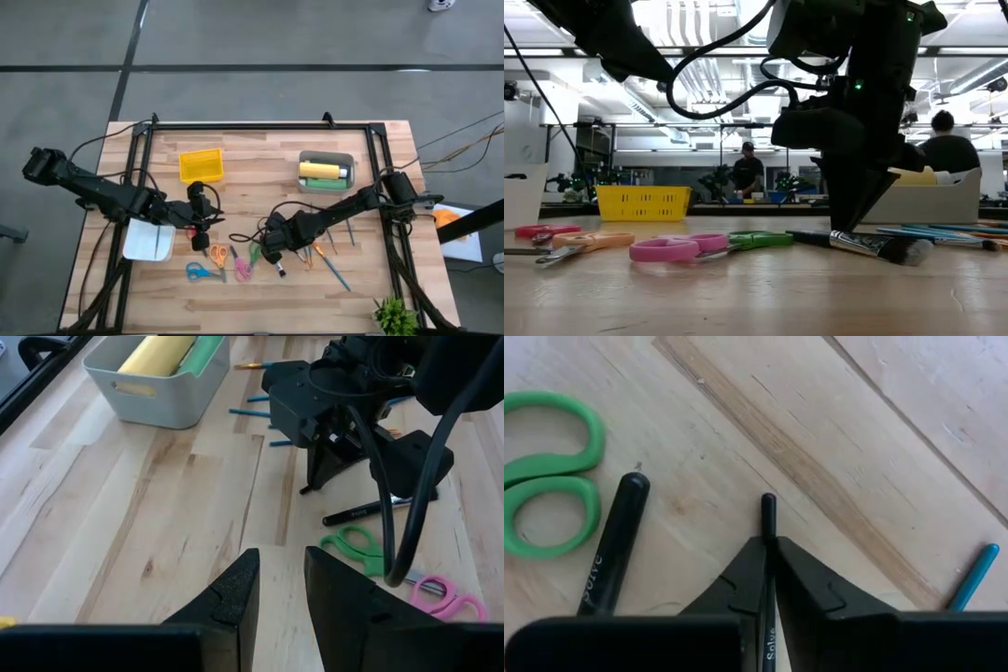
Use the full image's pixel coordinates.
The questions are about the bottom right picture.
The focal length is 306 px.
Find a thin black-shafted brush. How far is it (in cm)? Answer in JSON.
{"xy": [768, 513], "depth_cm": 10.4}
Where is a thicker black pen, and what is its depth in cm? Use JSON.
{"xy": [615, 546], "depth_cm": 10.0}
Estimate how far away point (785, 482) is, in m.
0.105
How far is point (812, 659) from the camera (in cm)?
7.0
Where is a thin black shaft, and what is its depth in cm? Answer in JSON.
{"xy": [768, 534], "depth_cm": 10.5}
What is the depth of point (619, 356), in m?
0.100
